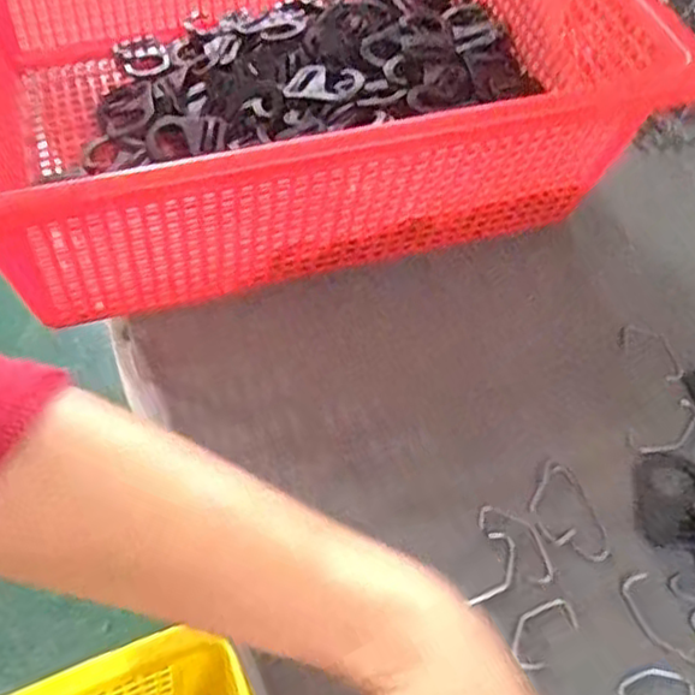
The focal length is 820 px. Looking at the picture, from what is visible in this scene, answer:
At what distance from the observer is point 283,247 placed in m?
0.438

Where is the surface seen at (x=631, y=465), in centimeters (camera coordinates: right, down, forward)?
(14.3, 5.9, 42.9)

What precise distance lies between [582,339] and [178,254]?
22.9 cm

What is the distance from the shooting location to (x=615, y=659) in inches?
14.64

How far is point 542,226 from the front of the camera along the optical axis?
0.508 m

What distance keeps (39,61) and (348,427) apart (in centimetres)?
38.1

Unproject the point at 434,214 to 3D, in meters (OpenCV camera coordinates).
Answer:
(0.048, -0.074, 0.459)

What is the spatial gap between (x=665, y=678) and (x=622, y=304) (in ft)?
0.671

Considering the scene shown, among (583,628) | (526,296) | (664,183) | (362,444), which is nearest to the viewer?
(583,628)

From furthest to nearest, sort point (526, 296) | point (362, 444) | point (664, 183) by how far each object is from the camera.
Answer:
point (664, 183)
point (526, 296)
point (362, 444)

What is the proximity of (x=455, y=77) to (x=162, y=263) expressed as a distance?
241 millimetres

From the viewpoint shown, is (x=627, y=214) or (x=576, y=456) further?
(x=627, y=214)

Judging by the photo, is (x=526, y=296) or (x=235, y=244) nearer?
(x=235, y=244)

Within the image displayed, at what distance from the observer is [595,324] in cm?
47.6

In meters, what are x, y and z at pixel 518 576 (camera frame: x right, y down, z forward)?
(0.078, 0.105, 0.390)

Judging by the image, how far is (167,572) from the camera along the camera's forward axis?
0.264m

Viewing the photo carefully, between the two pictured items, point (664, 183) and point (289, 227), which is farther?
point (664, 183)

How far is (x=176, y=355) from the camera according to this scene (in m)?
0.445

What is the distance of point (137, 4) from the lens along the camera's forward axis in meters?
0.617

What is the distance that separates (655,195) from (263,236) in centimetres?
27.4

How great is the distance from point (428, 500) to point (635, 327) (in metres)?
0.166

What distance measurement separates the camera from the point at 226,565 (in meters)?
0.257

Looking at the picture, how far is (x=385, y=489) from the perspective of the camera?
0.408m
